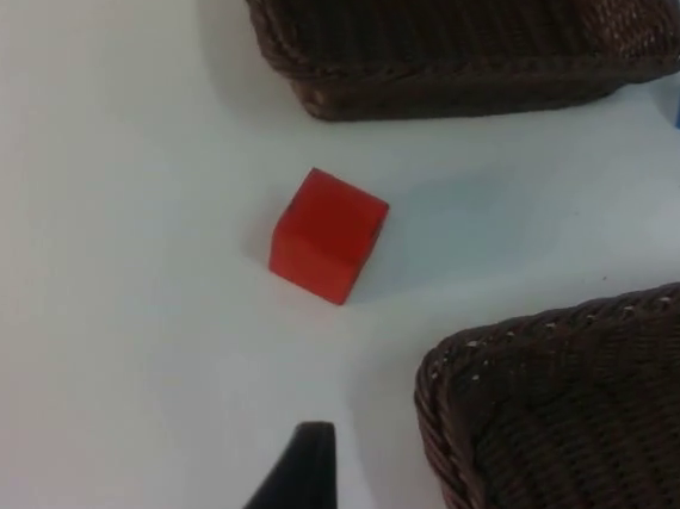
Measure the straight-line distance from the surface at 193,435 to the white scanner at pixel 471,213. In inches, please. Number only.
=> Not in the image.
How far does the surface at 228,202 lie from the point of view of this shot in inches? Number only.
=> 17.8
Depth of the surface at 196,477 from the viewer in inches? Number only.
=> 14.6
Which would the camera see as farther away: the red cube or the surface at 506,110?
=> surface at 506,110
